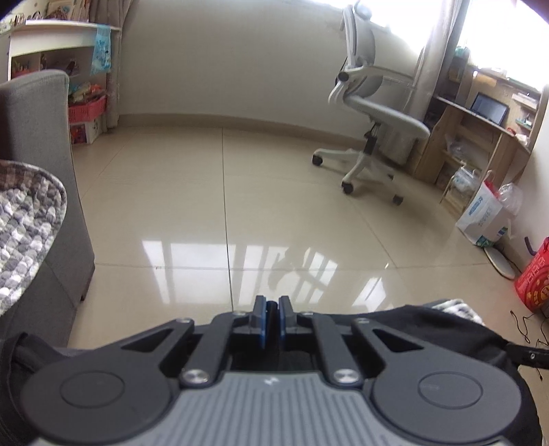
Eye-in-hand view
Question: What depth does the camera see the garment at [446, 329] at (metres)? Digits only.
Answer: 0.155

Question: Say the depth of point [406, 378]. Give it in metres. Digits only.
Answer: 0.054

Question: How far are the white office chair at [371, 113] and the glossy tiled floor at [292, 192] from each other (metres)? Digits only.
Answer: 0.541

